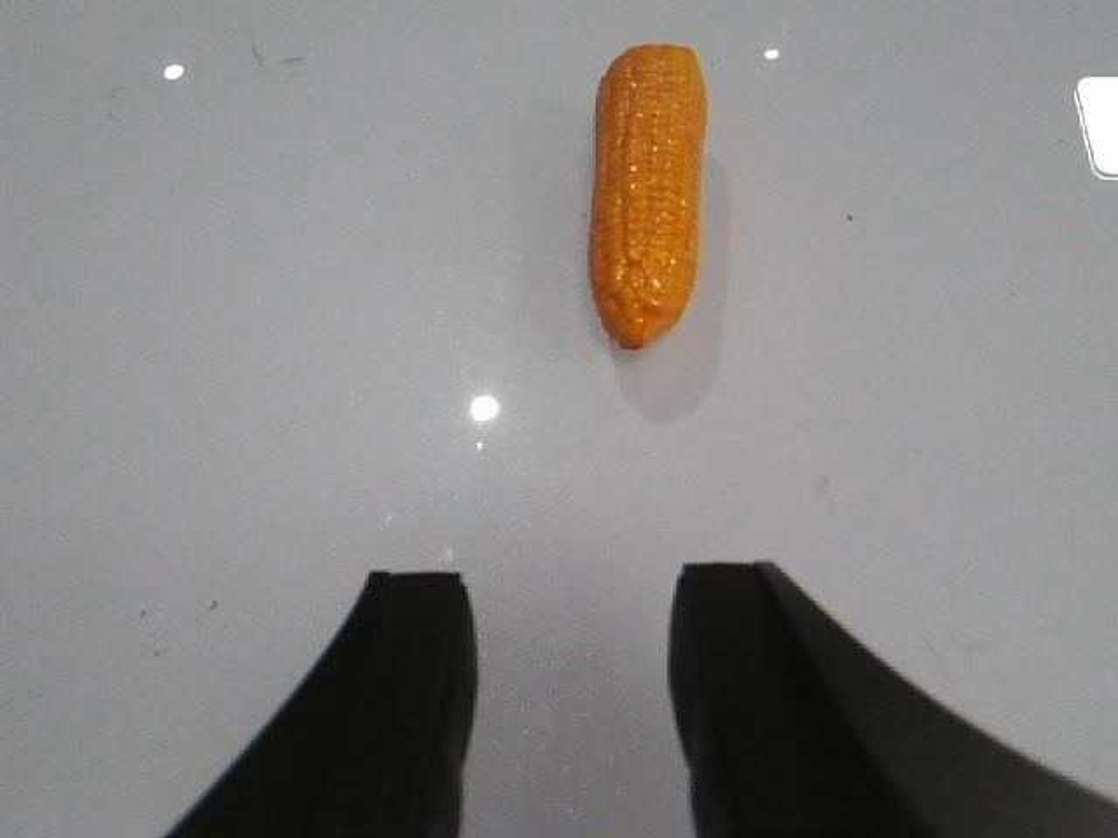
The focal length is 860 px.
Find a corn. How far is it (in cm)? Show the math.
Location: (650, 91)
Edges: (594, 194), (698, 199)
Size in the image = sqrt((698 - 594)**2 + (199 - 194)**2) = 104 px
Real size ~ 3.8 cm
Distance = focal length * real size / size in the image = 860 * 3.8 / 104 = 31.4 cm
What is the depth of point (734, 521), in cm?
27.7
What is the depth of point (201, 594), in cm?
28.1
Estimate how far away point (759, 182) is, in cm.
35.6
